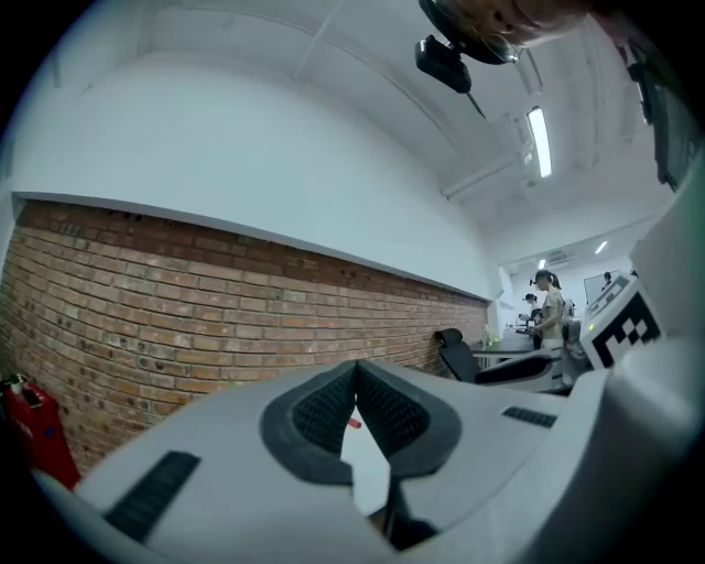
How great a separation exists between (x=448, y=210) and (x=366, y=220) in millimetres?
1655

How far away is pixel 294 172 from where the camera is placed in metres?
0.717

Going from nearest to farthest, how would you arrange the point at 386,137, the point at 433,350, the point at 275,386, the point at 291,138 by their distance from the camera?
the point at 275,386, the point at 291,138, the point at 433,350, the point at 386,137

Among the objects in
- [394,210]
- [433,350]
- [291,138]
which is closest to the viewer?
[291,138]

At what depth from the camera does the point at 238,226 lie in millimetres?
551

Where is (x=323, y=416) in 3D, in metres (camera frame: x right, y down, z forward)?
(-0.016, 0.072, 0.073)

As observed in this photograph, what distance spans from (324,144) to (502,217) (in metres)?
3.750

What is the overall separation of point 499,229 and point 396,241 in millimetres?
3306

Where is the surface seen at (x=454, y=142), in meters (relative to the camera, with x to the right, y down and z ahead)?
(1.231, -1.689, 1.495)

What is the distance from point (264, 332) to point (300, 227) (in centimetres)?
47.2

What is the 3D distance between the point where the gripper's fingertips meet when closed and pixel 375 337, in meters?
0.910

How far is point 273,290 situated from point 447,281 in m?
1.419

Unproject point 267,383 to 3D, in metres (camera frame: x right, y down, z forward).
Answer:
(-0.045, 0.054, 0.073)

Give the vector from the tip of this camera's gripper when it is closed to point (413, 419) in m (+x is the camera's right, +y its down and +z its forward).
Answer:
(0.018, 0.008, -0.052)

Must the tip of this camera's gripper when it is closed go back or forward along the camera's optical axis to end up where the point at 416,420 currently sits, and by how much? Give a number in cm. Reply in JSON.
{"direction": "back", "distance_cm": 5.3}

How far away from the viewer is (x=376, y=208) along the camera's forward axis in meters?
1.014

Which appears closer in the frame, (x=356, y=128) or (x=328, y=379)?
(x=328, y=379)

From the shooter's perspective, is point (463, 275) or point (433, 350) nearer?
point (433, 350)

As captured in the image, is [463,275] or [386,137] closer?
[386,137]

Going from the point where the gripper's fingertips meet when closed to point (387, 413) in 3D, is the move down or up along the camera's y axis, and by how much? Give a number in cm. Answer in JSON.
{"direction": "down", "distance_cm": 1.8}

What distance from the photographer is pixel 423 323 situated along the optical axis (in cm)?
128.2

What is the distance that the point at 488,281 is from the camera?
2.568 m

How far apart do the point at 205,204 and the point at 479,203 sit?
12.178 ft

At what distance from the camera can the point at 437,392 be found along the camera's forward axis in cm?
6.4

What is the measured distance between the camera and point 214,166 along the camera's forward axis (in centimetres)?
49.0

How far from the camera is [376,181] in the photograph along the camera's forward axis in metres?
1.094

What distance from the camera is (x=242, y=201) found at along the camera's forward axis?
55.3cm
